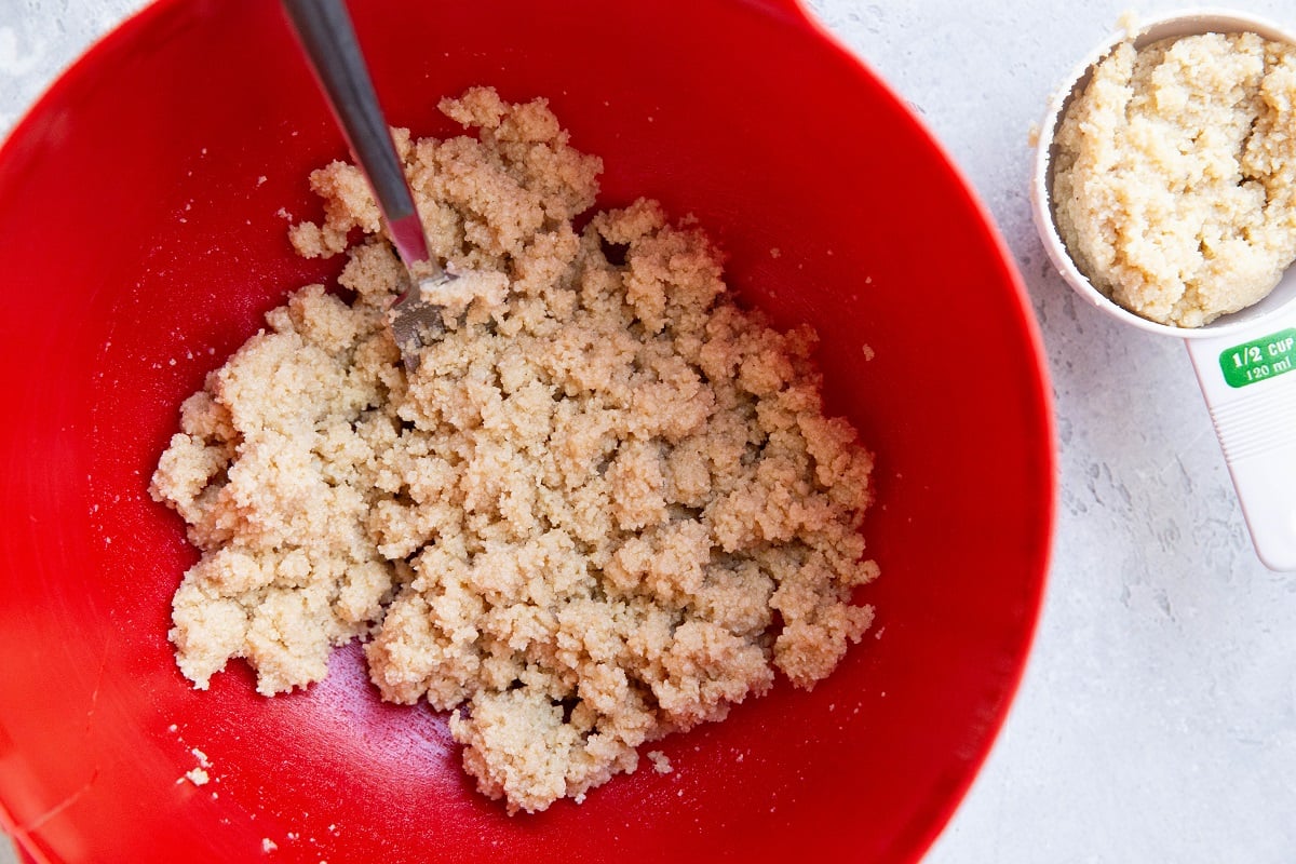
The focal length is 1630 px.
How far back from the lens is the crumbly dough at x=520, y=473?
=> The camera is 39.3 centimetres from the crumbly dough at x=520, y=473.
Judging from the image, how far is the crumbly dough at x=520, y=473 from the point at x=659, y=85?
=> Close to 9.7 centimetres.
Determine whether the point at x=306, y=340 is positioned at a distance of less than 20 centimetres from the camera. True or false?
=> false
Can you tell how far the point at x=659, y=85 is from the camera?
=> I'd estimate 38.2 centimetres.
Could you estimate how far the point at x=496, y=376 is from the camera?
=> 39.9 centimetres, roughly.
